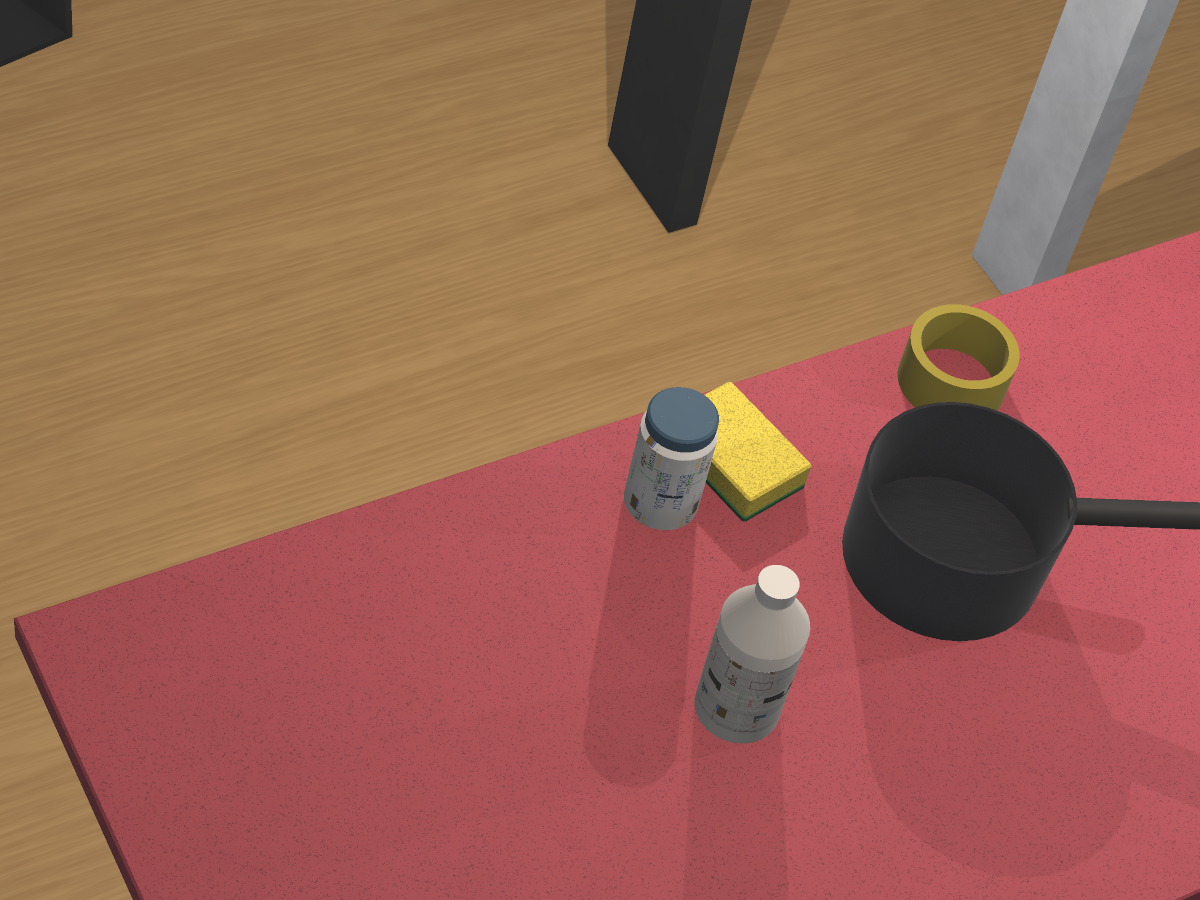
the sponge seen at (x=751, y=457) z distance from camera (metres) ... 2.02
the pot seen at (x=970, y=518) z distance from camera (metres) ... 2.04
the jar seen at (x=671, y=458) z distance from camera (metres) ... 1.92
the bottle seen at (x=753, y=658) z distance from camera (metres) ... 1.79
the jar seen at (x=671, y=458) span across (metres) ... 0.06
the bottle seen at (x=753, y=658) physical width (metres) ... 0.06
